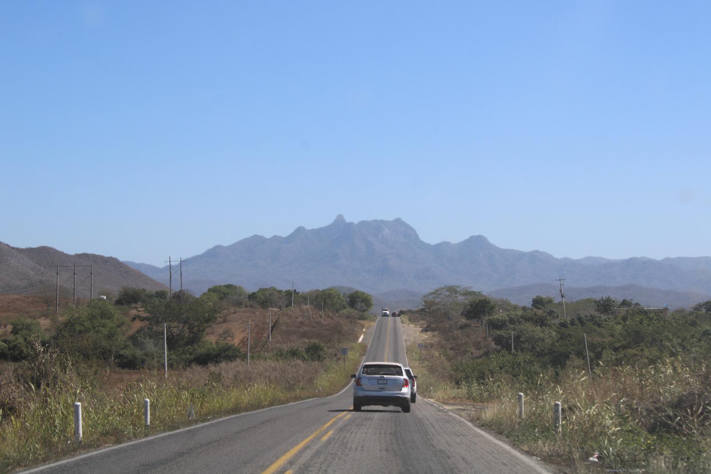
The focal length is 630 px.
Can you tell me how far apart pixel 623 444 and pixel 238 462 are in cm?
677

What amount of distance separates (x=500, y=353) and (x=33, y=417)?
1445 inches

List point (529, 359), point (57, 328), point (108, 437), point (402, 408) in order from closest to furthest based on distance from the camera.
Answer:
point (108, 437) < point (402, 408) < point (529, 359) < point (57, 328)

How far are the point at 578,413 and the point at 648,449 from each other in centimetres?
250

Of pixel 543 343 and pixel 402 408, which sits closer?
pixel 402 408

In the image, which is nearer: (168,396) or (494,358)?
(168,396)

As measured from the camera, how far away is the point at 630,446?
1109cm

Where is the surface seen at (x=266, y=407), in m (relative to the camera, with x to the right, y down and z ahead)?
(-3.49, 6.70, 24.78)

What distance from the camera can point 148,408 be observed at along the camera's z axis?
15617 millimetres

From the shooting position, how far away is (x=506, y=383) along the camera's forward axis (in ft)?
88.0

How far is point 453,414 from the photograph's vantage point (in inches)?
848

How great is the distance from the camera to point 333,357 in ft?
253

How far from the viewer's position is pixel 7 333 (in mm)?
65062

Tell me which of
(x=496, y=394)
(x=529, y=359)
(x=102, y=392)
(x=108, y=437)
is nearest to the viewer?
(x=108, y=437)

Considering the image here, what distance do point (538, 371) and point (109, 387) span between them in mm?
20155

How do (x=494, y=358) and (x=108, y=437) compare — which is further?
(x=494, y=358)

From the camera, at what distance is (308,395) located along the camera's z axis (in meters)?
38.6

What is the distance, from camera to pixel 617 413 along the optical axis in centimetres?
1395

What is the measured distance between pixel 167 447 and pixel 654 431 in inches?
389

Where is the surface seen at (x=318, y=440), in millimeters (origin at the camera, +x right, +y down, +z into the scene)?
(-726, 3985, 12320)

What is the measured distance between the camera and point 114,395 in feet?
57.1

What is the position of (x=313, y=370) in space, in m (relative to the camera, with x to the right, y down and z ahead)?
(-3.42, 10.87, 51.28)

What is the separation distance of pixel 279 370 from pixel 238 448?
27.5 meters
